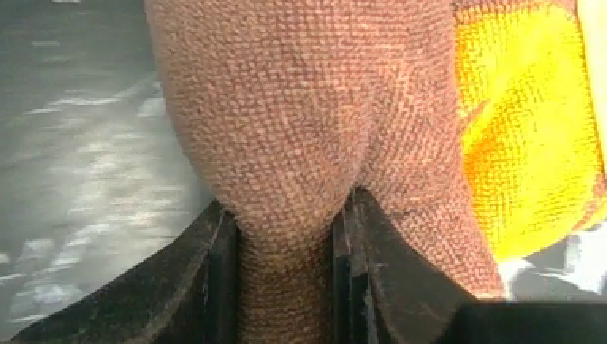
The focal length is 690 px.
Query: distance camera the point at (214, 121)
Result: I'd estimate 11.6 centimeters.
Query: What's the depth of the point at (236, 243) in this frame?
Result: Estimated at 12.7 centimeters.
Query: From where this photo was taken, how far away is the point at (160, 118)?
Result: 16.8 centimeters, roughly.
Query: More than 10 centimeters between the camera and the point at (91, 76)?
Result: yes
